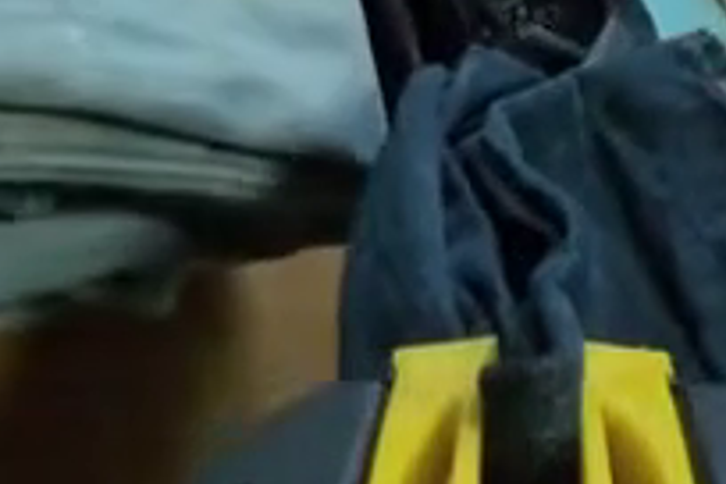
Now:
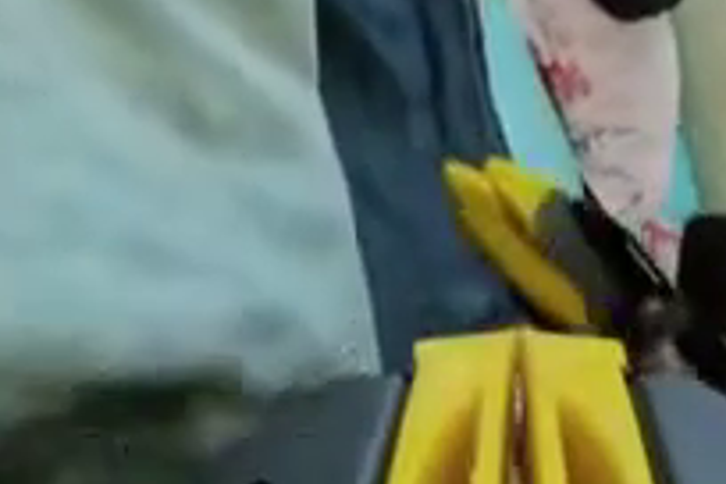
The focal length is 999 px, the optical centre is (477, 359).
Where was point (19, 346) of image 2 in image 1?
[18, 81]
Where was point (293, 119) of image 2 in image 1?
out of view
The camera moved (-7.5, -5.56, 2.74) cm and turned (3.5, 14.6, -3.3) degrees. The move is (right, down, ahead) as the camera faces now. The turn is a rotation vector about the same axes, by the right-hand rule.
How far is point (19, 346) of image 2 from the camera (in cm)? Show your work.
Match in image 1: (18, 81)
Lens distortion: too large to triangulate
Depth by eye ≈ 14.9 cm
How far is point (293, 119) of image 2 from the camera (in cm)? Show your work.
Match in image 1: out of view, so can't triangulate
Depth by eye ≈ 26.2 cm
